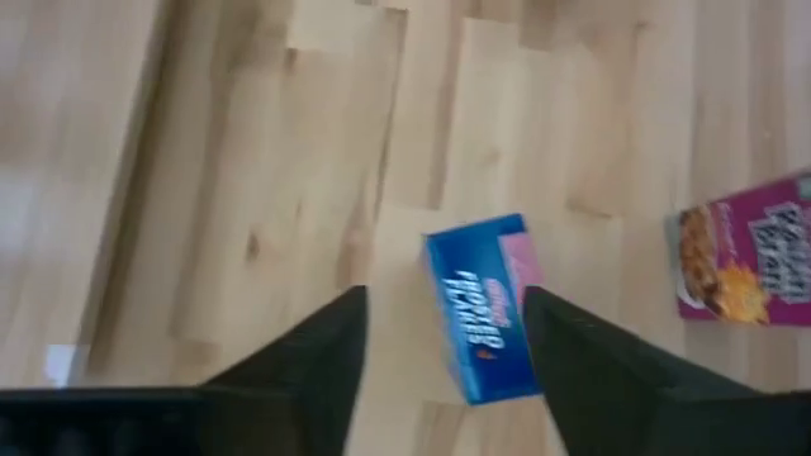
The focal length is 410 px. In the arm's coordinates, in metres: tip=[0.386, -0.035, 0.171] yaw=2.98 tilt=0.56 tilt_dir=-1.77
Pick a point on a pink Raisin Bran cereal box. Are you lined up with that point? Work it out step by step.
Pink Raisin Bran cereal box: at (739, 240)
Where the gripper would land: (420, 312)
Offset right in the picture ≈ 0.177 m
Offset up in the picture ≈ 0.038 m
Picture right, in the arm's axes = (cos(yaw), sin(yaw)) = (cos(2.98), sin(2.98)) = (-0.987, 0.161)
Picture up, in the arm's axes = (-sin(yaw), cos(yaw)) = (-0.161, -0.987)
Move = offset right × picture right + offset up × picture up = 0.177 × (-0.987, 0.161) + 0.038 × (-0.161, -0.987) = (-0.181, -0.009) m
Target = tip + move = (0.386, -0.035) + (-0.181, -0.009) = (0.205, -0.044) m
Length of the move = √((-0.181)² + (-0.009)²) = 0.181 m
Lined up (within 0.02 m)? 0.181 ≥ 0.02, so no
